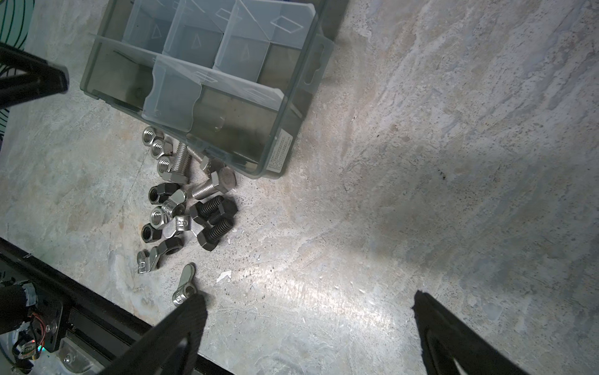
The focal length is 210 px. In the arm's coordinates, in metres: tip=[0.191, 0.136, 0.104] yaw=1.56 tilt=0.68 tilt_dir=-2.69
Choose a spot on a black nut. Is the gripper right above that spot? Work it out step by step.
Black nut: pixel (159, 193)
Where the gripper would land: (342, 260)
Gap right in the picture ≈ -0.209 m
Gap up in the picture ≈ 0.062 m
Picture right, in the arm's axes = (cos(yaw), sin(yaw)) = (cos(1.56), sin(1.56)) = (0.011, 1.000)
Picture up, in the arm's axes = (-sin(yaw), cos(yaw)) = (-1.000, 0.011)
Move = gap right × picture right + gap up × picture up = -0.209 × (0.011, 1.000) + 0.062 × (-1.000, 0.011) = (-0.064, -0.208) m
New position = tip + move = (0.191, 0.136) + (-0.064, -0.208) = (0.127, -0.072) m
Distance to move = √((-0.064)² + (-0.208)²) = 0.218 m
Lined up (within 0.02 m)? 0.218 ≥ 0.02, so no
